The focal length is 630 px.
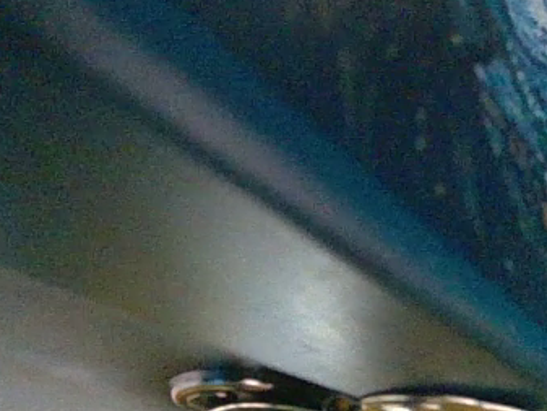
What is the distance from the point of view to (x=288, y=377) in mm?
70

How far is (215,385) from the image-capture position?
71mm

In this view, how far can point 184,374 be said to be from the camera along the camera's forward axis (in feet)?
0.24

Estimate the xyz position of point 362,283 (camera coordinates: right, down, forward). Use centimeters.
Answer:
(0.7, 0.6, 4.8)

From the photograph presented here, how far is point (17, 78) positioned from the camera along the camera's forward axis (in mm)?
33

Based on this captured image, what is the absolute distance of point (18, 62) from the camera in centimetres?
3.2

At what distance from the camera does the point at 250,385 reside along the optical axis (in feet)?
0.24

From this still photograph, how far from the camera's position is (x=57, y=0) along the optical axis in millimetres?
32

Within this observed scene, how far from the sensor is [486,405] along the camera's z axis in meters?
0.07

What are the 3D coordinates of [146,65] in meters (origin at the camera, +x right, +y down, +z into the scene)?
(-0.007, -0.007, 0.034)

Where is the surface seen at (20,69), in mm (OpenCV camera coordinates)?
(-13, -7, 32)

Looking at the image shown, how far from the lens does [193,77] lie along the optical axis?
0.118 feet
